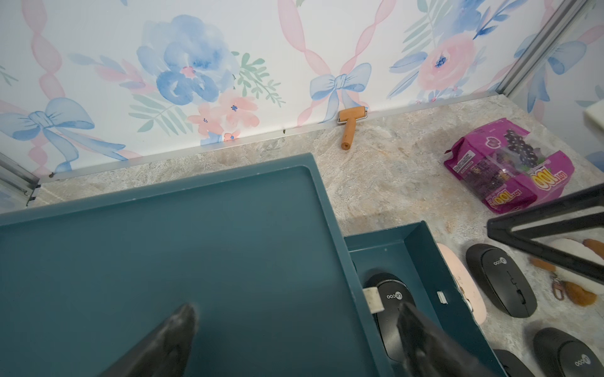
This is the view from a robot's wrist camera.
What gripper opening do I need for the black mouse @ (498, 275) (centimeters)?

5.6 cm.

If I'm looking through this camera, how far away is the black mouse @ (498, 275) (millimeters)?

295 mm.

